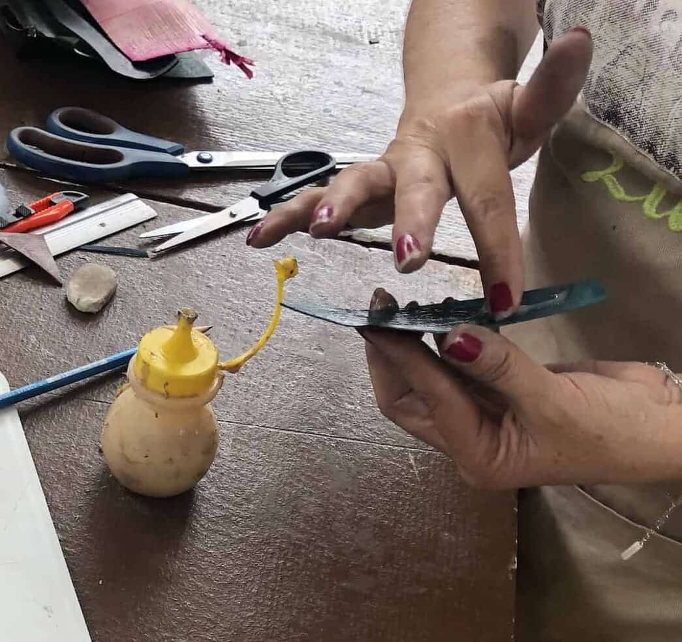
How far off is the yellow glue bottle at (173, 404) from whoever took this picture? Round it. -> Approx. 56 centimetres
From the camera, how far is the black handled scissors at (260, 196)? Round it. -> Approx. 77 centimetres
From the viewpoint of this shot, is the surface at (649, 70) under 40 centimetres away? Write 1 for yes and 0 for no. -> 0
